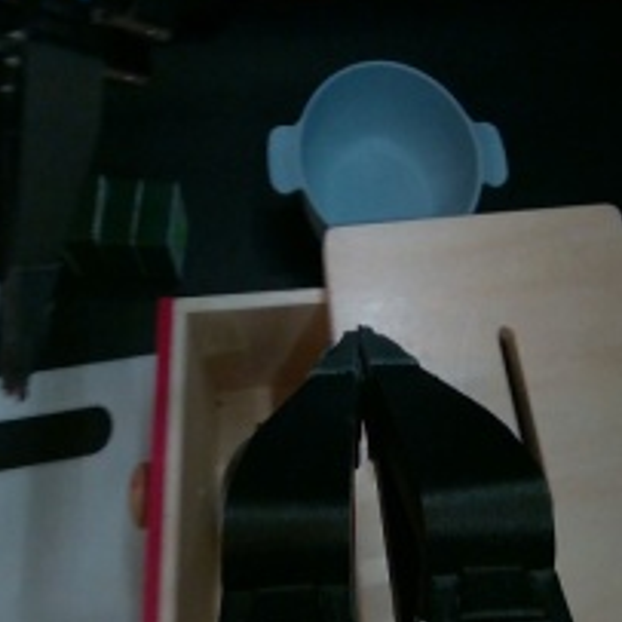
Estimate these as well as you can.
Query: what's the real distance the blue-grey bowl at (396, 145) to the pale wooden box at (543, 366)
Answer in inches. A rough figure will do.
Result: 8 in
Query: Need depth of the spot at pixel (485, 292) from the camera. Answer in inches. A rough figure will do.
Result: 8 in
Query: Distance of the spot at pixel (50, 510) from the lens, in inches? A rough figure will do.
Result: 10 in
